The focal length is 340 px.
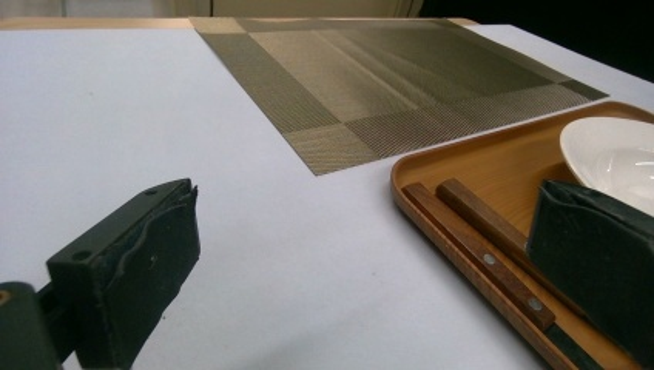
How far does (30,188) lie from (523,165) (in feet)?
1.07

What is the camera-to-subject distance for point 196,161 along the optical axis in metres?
0.21

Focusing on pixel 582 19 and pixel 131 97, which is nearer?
pixel 131 97

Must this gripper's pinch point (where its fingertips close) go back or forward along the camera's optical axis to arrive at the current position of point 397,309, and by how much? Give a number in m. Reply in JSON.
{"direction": "forward", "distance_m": 0.046}

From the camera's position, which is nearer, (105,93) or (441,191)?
(441,191)

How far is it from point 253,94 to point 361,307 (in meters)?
0.20

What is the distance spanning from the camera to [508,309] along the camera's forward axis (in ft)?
0.50

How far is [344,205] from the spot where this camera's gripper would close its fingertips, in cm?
9.3

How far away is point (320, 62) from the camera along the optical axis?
1.183 ft

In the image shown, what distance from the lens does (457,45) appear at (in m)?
0.50

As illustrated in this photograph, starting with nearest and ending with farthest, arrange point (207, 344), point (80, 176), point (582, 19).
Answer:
point (207, 344), point (80, 176), point (582, 19)

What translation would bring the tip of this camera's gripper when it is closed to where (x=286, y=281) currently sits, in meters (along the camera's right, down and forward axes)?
(-0.029, 0.044, 0.048)

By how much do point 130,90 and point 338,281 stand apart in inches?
8.68

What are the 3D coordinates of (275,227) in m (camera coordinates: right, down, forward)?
(-0.028, 0.023, 0.183)

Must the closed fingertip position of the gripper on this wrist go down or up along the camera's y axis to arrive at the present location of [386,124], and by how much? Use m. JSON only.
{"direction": "up", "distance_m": 0.054}

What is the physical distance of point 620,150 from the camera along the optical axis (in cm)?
25.7

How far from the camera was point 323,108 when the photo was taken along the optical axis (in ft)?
0.94

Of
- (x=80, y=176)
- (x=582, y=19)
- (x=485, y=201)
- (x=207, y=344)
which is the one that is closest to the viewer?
(x=207, y=344)

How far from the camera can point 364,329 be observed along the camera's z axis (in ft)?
0.48

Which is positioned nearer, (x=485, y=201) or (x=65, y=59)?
(x=485, y=201)

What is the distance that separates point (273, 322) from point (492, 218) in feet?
0.45

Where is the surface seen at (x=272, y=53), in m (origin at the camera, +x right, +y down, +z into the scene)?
(-0.058, -0.141, 0.357)

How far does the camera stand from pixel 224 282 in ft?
0.50

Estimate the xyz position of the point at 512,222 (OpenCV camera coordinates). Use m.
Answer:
(0.118, 0.024, 0.212)

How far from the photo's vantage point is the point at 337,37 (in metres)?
0.43

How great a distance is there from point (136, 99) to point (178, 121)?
0.141ft

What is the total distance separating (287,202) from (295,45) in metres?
0.26
